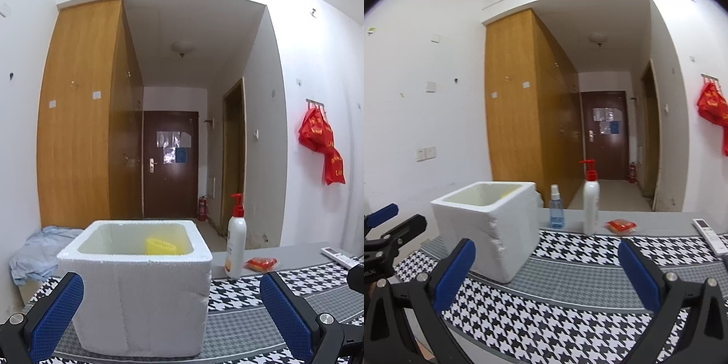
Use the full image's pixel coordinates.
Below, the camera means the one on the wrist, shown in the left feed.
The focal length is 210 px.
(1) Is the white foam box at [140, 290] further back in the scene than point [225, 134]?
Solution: No.
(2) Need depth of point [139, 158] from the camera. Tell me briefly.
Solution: From the viewpoint of this photo, point [139, 158] is 3.58 m away.
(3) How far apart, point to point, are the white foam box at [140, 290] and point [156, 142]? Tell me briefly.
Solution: Measured in 3D, the distance from the white foam box at [140, 290] to point [156, 142] is 3.82 m.
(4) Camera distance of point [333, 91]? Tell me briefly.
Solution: Seen from the camera, point [333, 91] lies at a depth of 1.41 m.
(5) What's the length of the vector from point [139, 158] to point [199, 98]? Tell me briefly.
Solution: Taking depth into account, point [139, 158] and point [199, 98] are 1.67 m apart.
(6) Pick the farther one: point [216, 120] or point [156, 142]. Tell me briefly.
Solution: For point [216, 120] versus point [156, 142], the deeper object is point [156, 142].
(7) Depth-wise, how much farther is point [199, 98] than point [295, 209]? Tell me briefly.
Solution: The front-to-back separation from point [295, 209] back to point [199, 98] is 2.48 m.
